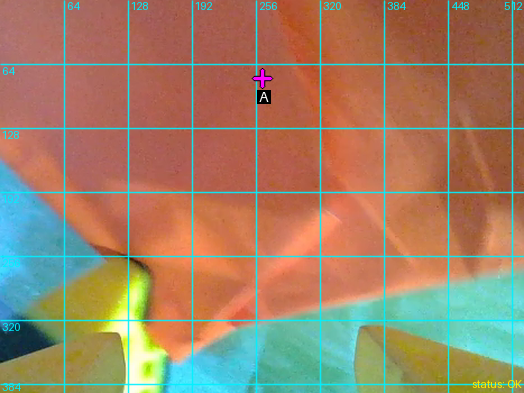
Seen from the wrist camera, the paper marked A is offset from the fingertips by 0.5 cm right.
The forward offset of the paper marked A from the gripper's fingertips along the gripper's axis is 2.4 cm.
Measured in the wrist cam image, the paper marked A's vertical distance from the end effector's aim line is 5.3 cm up.
